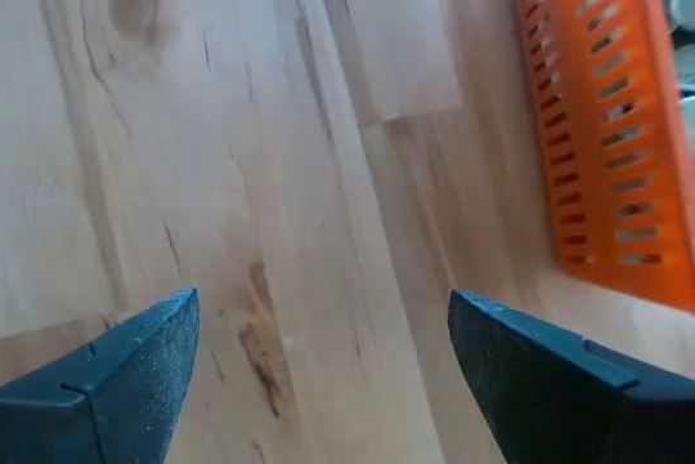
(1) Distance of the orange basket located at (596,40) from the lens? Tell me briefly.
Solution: Estimated at 4.9 in.
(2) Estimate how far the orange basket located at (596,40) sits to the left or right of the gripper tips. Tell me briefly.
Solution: About 3.2 in right.
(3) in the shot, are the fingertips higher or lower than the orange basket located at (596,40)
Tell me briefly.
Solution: The fingertips are lower in the shot.
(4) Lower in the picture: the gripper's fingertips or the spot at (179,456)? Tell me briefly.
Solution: In the picture, the spot at (179,456) appears lower than the gripper's fingertips.
